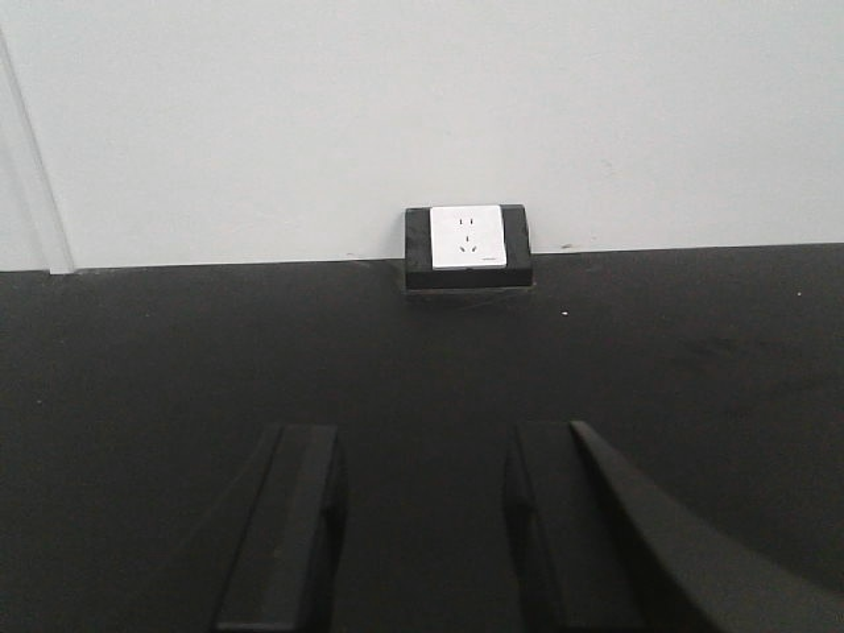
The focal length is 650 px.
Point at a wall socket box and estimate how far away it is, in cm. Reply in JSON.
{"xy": [458, 247], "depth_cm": 76.4}
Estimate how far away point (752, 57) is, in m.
0.73
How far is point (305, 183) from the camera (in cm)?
79.3
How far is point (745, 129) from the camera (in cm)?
76.4
